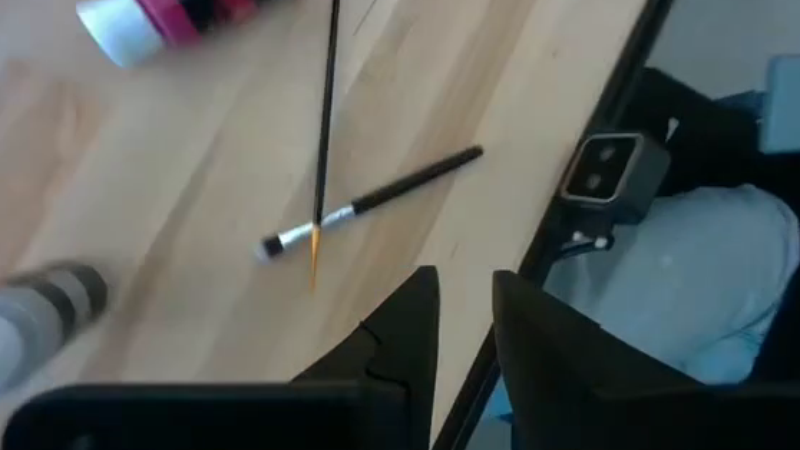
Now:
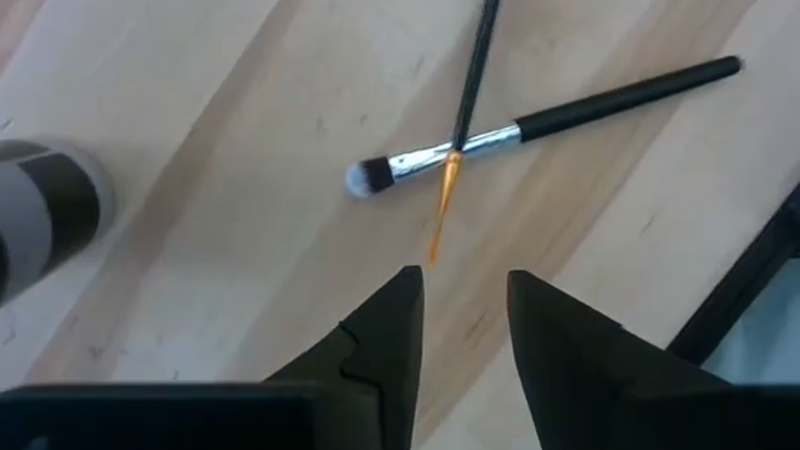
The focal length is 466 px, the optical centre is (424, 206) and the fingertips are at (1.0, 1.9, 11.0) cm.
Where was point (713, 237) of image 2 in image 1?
[499, 253]
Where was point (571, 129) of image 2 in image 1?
[387, 202]
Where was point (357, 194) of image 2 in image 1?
[263, 259]
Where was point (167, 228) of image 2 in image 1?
[145, 302]
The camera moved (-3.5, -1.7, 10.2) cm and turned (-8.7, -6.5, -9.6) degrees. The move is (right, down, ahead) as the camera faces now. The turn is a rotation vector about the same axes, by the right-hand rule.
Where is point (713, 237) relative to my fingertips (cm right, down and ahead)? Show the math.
Same point in image 1: (499, 253)
Lens distortion: small
Without the rotation = (499, 253) rotated by (8.7, 6.5, 9.6) degrees = (551, 199)
Parallax in x = 551 - 713 = -162 px
Pixels from centre = 551 - 424 = 127 px
Depth = (focal length · move right - pixels from centre · move ahead) / parallax = (466 · (-3.5) - 127 · 10.2) / (-162) = (-1631 - 1295.4) / (-162) = -2926.4 / (-162) = 18.1 cm
Right of the camera ≈ 11.4 cm
Down from the camera ≈ 1.2 cm
From the fingertips = (right, down, depth) - fingertips = (11.4, 1.2, 18.1) - (1.0, 1.9, 11.0) = (10.4, -0.7, 7.1) cm
Would closing now pinch that exact spot? no
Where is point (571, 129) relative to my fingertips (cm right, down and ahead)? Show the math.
Same point in image 1: (387, 202)
Lens distortion: small
Without the rotation = (387, 202) rotated by (8.7, 6.5, 9.6) degrees = (447, 129)
Parallax in x = 447 - 571 = -124 px
Pixels from centre = 447 - 424 = 23 px
Depth = (focal length · move right - pixels from centre · move ahead) / parallax = (466 · (-3.5) - 23 · 10.2) / (-124) = (-1631 - 234.6) / (-124) = -1865.6 / (-124) = 15.0 cm
Right of the camera = (x - centre x) · depth / focal length = (571 - 424) · 15.0 / 466 = 4.7 cm
Down from the camera = (y - centre y) · depth / focal length = (129 - 206) · 15.0 / 466 = -2.5 cm
From the fingertips = (right, down, depth) - fingertips = (4.7, -2.5, 15.0) - (1.0, 1.9, 11.0) = (3.7, -4.4, 4.0) cm
Would closing now pinch that exact spot? no
